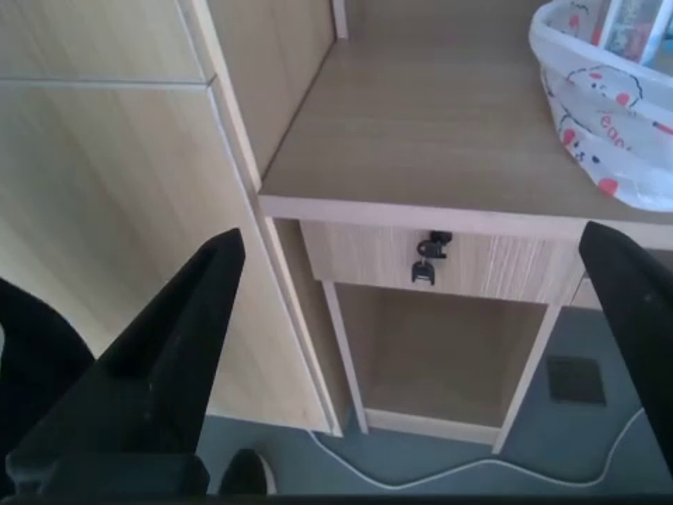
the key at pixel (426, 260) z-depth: 461 millimetres
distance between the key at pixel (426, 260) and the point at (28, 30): 377 millimetres
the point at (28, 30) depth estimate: 364 millimetres
